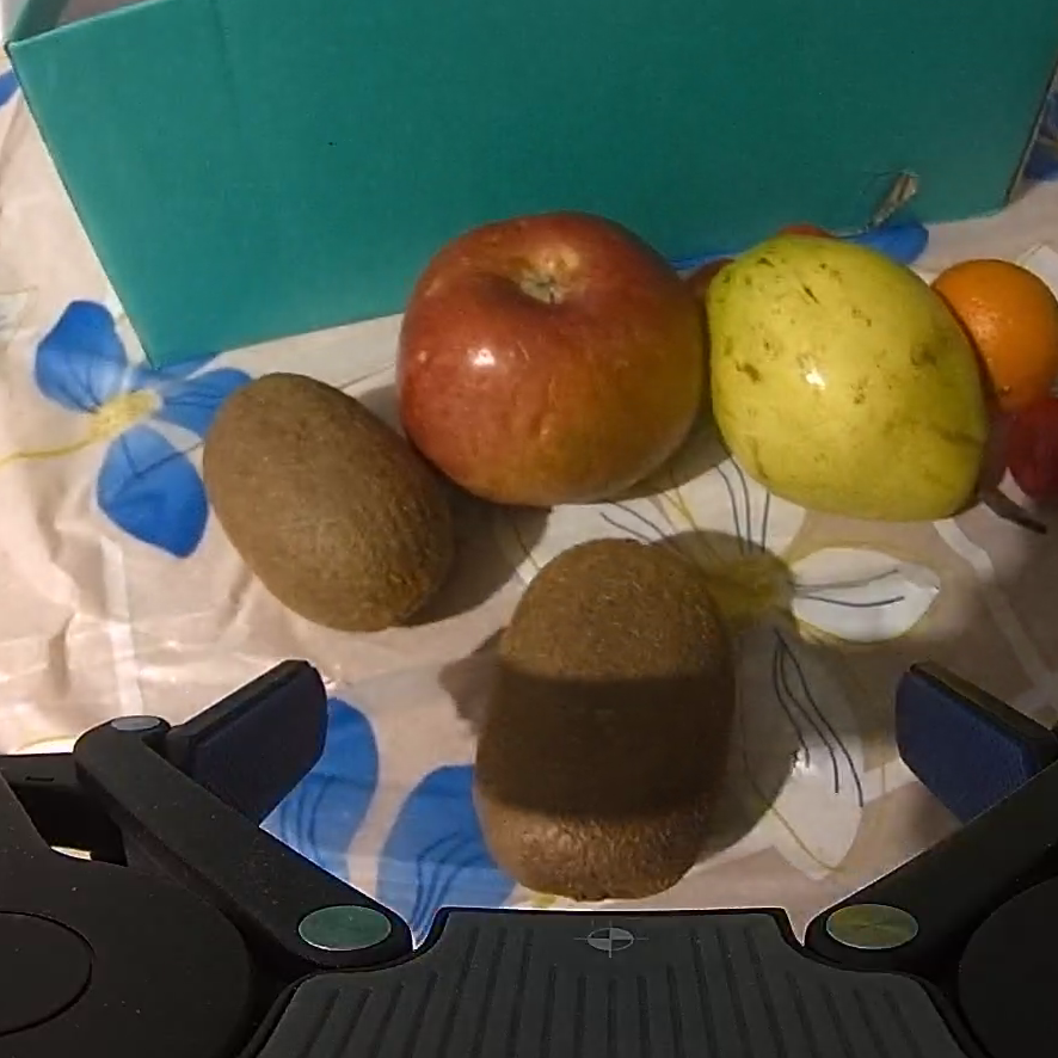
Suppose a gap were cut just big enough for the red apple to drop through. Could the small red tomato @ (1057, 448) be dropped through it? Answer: yes
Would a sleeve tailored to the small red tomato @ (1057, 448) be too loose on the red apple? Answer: no
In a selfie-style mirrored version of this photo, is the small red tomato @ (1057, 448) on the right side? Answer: no
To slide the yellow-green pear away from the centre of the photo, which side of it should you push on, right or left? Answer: left
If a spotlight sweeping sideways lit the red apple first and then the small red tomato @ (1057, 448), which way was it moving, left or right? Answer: right
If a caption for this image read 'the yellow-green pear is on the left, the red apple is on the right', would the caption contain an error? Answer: yes
